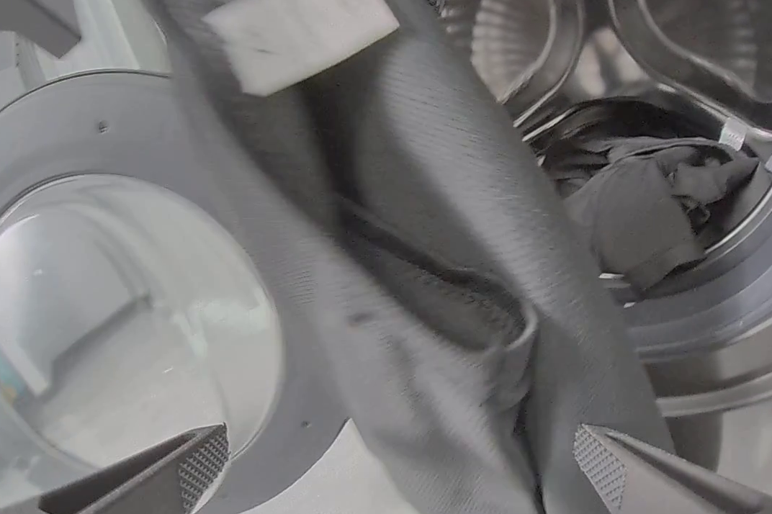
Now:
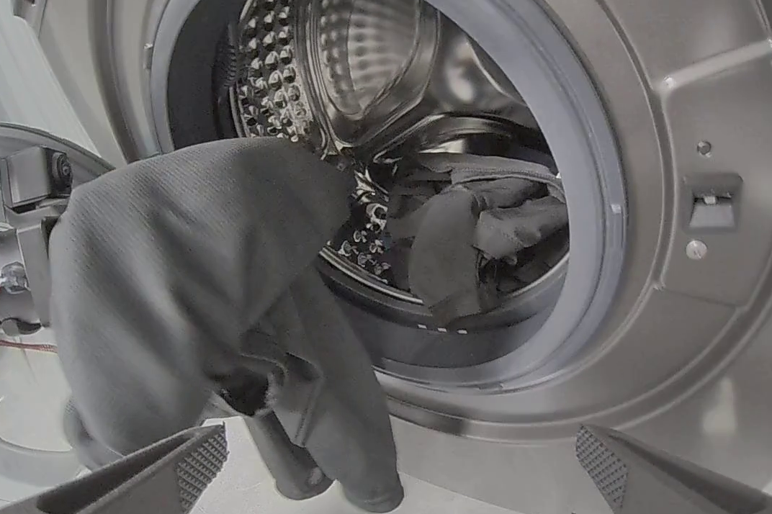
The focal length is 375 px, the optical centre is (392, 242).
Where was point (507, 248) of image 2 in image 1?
[709, 195]
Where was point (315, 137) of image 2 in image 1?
hidden
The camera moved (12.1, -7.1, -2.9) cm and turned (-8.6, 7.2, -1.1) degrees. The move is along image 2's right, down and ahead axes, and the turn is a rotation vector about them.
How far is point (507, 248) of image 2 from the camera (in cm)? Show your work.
In image 1: (709, 195)
Lens distortion: too large to triangulate
Estimated depth: about 28.0 cm
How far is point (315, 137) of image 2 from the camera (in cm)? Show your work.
In image 1: hidden, so can't triangulate
Estimated depth: about 53.9 cm
